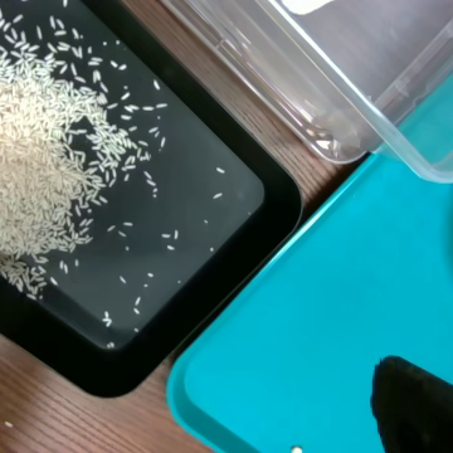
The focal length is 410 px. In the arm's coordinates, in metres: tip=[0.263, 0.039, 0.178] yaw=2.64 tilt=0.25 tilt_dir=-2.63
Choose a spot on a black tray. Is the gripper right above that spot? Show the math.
Black tray: pixel (141, 350)
Where the gripper would land: (142, 210)
Offset right in the image ~ -0.002 m
Offset up in the image ~ -0.100 m
Image right, in the arm's axes = (cos(yaw), sin(yaw)) = (cos(2.64), sin(2.64)) = (-0.877, 0.481)
Image up, in the arm's axes = (-sin(yaw), cos(yaw)) = (-0.481, -0.877)
Move = offset right * image right + offset up * image up = -0.002 * (-0.877, 0.481) + (-0.100) * (-0.481, -0.877) = (0.050, 0.087) m
New position = tip + move = (0.263, 0.039) + (0.050, 0.087) = (0.313, 0.126) m
Distance to move = sqrt(0.050**2 + 0.087**2) = 0.100 m
Lined up (within 0.02 m)? 0.100 >= 0.02, so no
